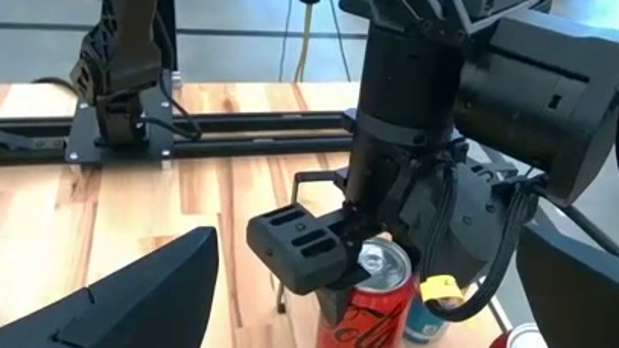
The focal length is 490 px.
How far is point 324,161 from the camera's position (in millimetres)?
687

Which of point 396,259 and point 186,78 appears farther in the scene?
point 186,78

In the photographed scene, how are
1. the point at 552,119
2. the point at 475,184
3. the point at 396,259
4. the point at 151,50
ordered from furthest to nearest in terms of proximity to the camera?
the point at 151,50, the point at 396,259, the point at 475,184, the point at 552,119

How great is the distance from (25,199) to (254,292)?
0.290m

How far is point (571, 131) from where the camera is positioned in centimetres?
19.6

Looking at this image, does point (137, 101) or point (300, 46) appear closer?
point (137, 101)

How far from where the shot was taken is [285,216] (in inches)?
11.31

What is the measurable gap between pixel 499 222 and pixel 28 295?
44.4 cm

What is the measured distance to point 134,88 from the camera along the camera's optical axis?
57.6cm

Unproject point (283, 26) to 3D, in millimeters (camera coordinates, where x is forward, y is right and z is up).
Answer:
(2916, -153, 883)

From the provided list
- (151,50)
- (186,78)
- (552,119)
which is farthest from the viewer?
(186,78)

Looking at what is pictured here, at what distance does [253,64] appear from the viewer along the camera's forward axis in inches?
99.53

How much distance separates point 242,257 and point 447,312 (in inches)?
12.84

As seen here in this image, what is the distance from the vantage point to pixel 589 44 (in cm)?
19.2

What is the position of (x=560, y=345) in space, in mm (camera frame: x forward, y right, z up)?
(91, 47, -32)

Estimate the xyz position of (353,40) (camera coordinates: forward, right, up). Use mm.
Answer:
(2885, 263, 795)

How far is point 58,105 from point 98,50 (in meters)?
0.231

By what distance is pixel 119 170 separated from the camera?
0.625 m

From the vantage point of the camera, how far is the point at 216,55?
8.356 feet

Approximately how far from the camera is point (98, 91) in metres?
0.560

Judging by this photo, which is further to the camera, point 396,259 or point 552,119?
point 396,259

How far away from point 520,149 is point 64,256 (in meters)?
0.475

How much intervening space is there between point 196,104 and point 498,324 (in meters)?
0.515
